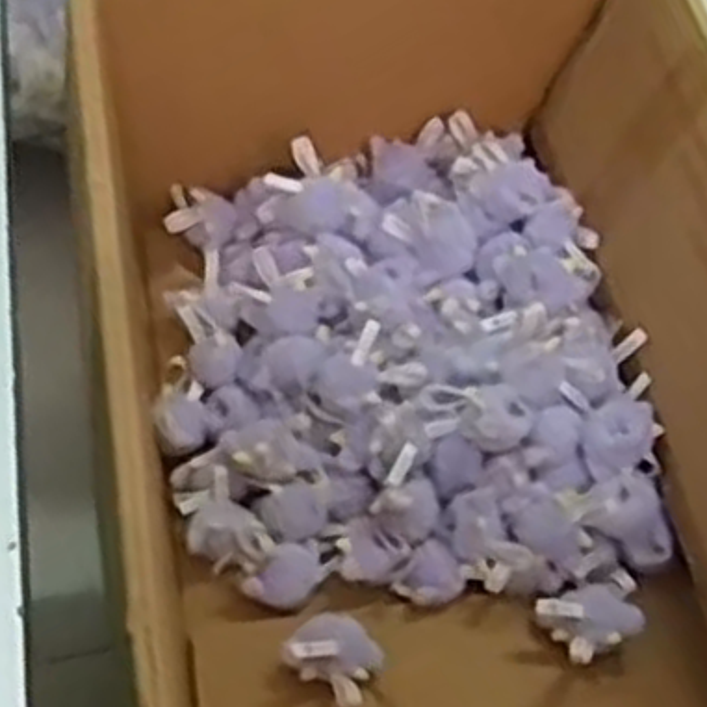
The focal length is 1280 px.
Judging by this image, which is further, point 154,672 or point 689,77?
point 689,77

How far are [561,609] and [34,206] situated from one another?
1.954 ft

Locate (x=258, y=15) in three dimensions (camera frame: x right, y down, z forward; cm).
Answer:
(-8.1, -28.5, 111.8)

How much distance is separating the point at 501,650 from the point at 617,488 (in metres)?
0.153

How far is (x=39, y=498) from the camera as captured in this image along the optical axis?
1181 mm

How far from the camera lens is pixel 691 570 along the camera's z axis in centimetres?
96.4

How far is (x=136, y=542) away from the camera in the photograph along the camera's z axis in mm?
740

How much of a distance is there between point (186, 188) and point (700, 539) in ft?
1.813

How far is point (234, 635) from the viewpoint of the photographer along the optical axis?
38.96 inches

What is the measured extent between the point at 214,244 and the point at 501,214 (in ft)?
0.842

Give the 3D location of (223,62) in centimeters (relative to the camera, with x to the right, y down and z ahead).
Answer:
(-11.4, -25.1, 113.9)

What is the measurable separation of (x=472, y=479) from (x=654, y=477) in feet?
0.475

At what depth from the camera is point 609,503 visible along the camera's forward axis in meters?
0.968

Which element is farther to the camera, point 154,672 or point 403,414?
point 403,414

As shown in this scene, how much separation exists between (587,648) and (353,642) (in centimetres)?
17.2

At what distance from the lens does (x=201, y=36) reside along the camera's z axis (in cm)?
111.6

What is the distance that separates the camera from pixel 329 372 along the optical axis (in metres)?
1.048

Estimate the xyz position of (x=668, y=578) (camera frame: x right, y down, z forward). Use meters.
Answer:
(0.245, 0.175, 0.992)

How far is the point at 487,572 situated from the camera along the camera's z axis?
98.1 centimetres

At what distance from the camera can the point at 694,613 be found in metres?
0.975
